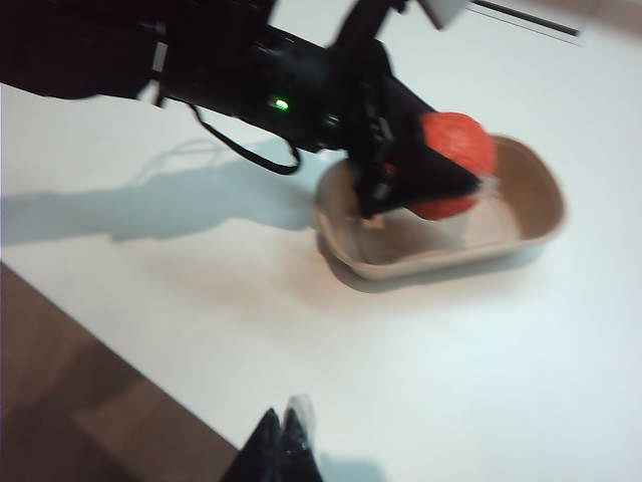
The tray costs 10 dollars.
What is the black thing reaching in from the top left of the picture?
A robot arm with a gripper
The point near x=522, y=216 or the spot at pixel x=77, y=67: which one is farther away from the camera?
The point near x=522, y=216
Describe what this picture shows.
A black robot arm grips a round orange-red object over a shallow beige container on a white table.
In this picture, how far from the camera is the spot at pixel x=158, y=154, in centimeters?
46 centimeters
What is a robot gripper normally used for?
Grasping and moving objects
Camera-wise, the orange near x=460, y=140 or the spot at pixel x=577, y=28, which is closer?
The orange near x=460, y=140
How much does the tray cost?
10 dollars
